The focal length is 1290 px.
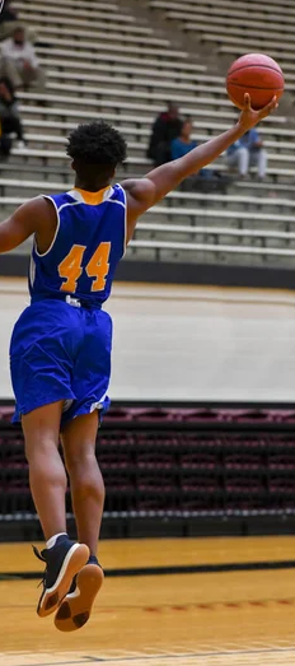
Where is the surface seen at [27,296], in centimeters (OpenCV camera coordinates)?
(-120, -37, 1287)

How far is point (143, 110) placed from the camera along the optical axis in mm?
16138

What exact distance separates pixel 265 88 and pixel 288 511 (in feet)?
26.4

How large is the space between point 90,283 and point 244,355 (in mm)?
9150

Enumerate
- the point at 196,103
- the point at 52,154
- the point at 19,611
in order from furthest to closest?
the point at 196,103 → the point at 52,154 → the point at 19,611

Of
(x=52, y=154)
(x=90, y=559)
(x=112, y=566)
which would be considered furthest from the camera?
(x=52, y=154)

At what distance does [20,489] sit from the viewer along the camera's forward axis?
11.7m

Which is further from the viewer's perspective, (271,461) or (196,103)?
(196,103)

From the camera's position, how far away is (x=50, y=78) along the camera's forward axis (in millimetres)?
16129

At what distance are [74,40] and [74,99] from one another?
72.0 inches

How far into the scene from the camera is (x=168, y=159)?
13932 millimetres

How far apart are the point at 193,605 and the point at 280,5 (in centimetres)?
1412

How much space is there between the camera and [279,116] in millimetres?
18081

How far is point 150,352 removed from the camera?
13.6m

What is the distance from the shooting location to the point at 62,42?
1676 cm

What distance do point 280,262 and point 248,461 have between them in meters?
2.34

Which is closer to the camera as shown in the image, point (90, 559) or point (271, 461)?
point (90, 559)

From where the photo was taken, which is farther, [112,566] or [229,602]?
[112,566]

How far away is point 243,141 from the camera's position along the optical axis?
1495cm

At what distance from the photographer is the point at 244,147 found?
1489 centimetres

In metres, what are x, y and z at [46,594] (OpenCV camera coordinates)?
(-0.36, 0.92, 4.56)

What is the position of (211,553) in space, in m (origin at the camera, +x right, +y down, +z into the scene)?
(0.56, 1.90, 11.16)

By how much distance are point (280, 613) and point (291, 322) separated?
661 cm
